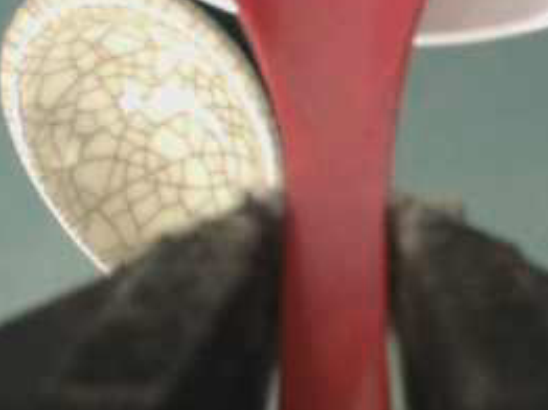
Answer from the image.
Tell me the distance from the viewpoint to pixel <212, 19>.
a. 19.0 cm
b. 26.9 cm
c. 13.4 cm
b.
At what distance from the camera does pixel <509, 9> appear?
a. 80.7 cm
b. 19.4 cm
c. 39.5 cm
b.
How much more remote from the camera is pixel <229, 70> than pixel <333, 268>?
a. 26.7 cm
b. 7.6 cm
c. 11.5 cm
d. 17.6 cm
c.
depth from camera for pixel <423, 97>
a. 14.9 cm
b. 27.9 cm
b.
